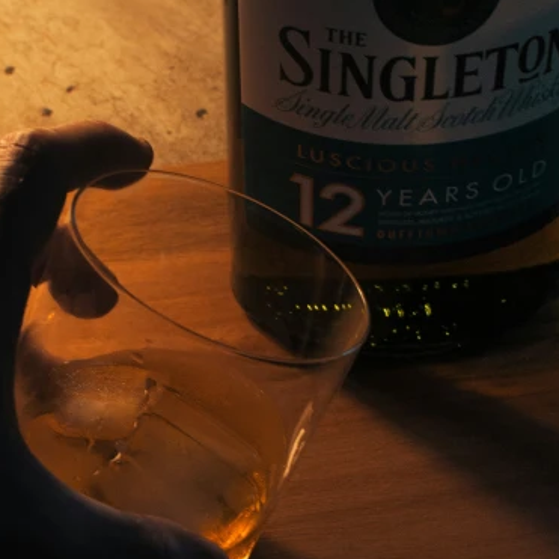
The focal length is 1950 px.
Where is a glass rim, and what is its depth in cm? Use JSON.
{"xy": [193, 332], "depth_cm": 43.2}
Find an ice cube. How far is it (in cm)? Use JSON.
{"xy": [184, 469], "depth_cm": 47.8}
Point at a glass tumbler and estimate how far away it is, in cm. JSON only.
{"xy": [183, 356], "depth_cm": 46.3}
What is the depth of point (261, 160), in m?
0.55
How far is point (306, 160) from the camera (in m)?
0.54
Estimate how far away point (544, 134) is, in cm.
54.0
